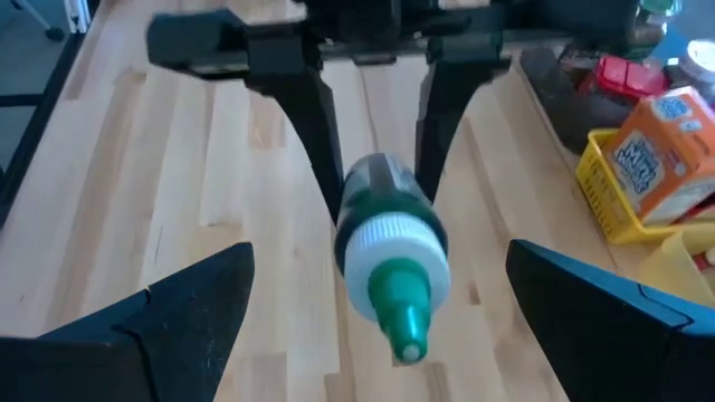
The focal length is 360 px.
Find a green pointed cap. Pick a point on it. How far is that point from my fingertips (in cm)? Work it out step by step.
Where the fingertips would meet: at (390, 260), depth ≈ 10.9 cm
Green pointed cap: at (398, 286), depth ≈ 8.3 cm
Forward = object depth − fingertip depth = 8.3 − 10.9 = -2.6 cm
Right of the fingertips ≈ -0.1 cm
Down from the fingertips ≈ 0.1 cm
Distance = √(forward² + right² + down²) = √((-2.6)² + (-0.1)² + 0.1²) = 2.6 cm
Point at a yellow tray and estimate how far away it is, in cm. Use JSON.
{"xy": [619, 222], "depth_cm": 33.3}
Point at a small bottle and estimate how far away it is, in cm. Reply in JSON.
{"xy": [391, 238], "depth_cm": 9.1}
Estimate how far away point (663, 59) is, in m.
0.406
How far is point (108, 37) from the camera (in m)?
0.493
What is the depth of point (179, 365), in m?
0.068
